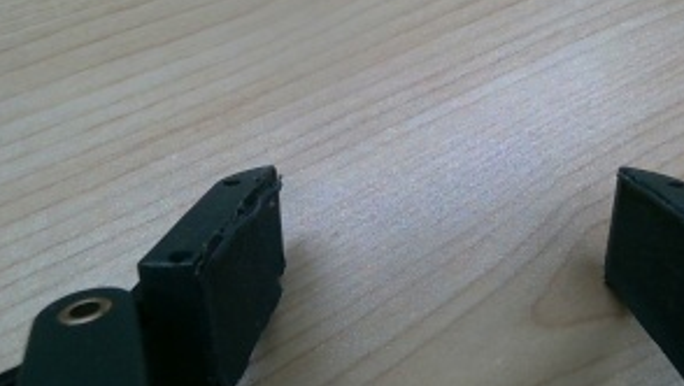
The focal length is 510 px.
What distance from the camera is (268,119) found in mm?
127

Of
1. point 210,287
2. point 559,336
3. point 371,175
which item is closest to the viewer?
point 210,287

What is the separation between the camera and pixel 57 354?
2.34 inches

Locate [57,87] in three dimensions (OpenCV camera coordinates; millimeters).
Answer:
(-74, -28, 138)

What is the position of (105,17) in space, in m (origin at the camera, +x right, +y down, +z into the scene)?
(-0.067, -0.050, 0.149)

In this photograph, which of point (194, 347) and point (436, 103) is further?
point (436, 103)

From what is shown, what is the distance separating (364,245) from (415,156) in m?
0.025

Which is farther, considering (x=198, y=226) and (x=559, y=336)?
(x=559, y=336)

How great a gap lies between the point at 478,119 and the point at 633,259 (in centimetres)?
5.4

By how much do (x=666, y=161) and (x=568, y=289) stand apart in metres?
0.042

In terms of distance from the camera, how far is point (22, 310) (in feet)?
0.365

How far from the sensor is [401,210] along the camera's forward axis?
0.113 m

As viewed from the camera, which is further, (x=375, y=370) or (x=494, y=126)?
(x=494, y=126)

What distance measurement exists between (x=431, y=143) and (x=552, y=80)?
0.123 feet

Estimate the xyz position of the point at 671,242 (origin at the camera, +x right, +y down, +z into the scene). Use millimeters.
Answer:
(48, 7, 69)

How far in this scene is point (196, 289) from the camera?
66 mm

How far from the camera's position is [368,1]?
0.470 feet

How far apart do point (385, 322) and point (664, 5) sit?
0.119 m

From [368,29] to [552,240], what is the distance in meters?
0.075

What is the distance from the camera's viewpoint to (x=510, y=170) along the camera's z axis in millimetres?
114

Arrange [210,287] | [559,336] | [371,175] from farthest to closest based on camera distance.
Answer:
[371,175] > [559,336] > [210,287]

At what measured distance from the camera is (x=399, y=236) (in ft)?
0.362

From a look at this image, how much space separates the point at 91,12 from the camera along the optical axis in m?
0.150
